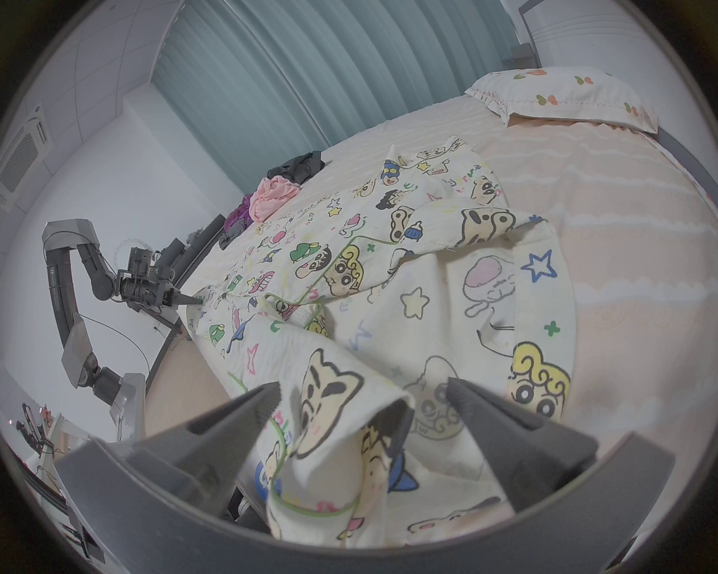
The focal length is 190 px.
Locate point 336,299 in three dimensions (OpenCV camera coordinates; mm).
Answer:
(-21, 11, 182)

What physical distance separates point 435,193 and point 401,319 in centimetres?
14.2

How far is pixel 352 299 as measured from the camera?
174mm

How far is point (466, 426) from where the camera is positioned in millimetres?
69

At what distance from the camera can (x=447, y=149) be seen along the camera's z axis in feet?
0.845

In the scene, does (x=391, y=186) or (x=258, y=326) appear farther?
(x=391, y=186)

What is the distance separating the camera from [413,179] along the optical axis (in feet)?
0.806

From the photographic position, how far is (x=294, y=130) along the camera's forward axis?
4.643 feet

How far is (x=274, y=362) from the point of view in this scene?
10.4 centimetres

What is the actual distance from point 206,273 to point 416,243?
0.840 meters

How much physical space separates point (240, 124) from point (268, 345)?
2.487 metres

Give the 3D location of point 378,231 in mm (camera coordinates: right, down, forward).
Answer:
(20, -56, 190)

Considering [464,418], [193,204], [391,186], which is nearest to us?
[464,418]

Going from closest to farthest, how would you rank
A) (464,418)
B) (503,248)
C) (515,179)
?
(464,418)
(503,248)
(515,179)

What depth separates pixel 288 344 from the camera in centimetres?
10.3

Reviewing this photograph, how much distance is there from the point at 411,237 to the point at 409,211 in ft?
0.111

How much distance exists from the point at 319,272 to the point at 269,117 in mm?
2098

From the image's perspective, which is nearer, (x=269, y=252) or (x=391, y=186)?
(x=391, y=186)

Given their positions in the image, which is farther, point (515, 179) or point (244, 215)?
point (244, 215)

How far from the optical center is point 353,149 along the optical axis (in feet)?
2.270

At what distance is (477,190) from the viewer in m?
0.169

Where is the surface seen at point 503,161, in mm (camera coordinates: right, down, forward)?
(189, -164, 188)

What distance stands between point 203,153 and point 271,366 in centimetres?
321.3
